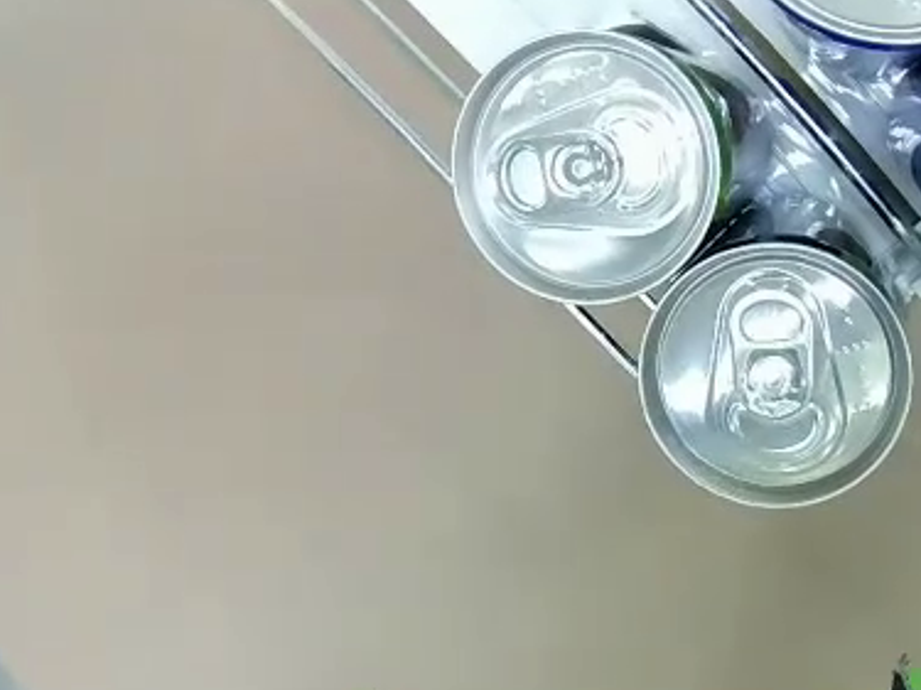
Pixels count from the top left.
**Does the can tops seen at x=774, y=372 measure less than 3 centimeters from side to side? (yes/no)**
No.

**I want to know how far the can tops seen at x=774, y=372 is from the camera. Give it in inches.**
6.4 inches.

